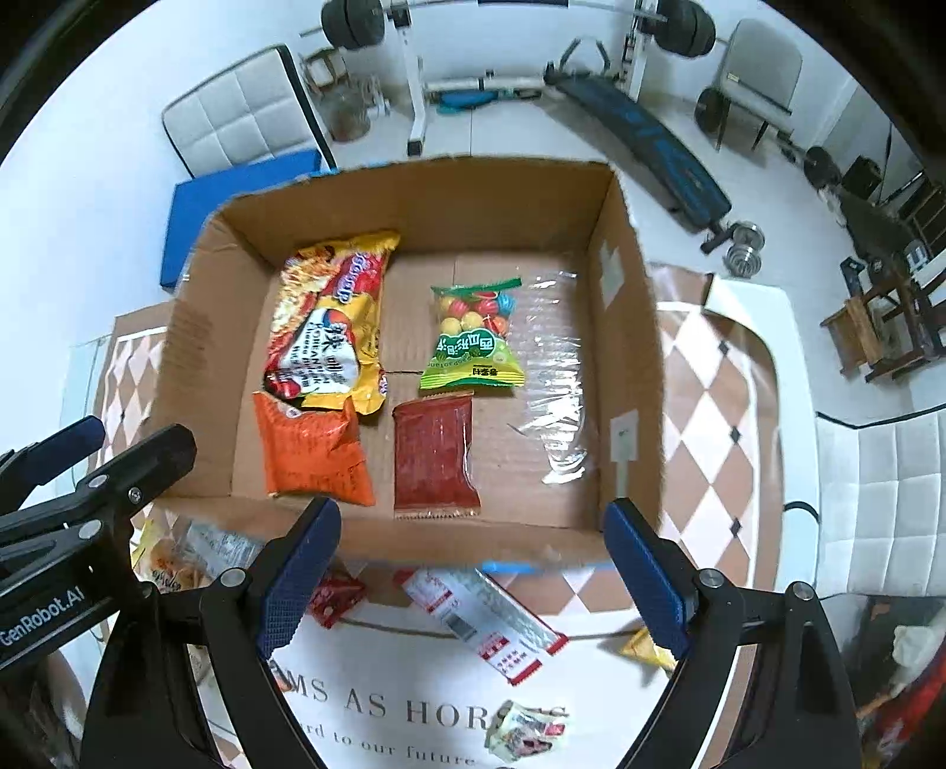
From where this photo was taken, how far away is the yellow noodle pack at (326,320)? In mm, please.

256 mm

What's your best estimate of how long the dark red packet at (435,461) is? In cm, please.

8.8 cm

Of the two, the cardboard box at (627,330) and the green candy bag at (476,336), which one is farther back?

The green candy bag

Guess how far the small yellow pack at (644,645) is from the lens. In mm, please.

200 mm

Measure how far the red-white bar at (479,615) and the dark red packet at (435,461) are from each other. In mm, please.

126 mm

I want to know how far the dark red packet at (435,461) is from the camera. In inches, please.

10.0 in

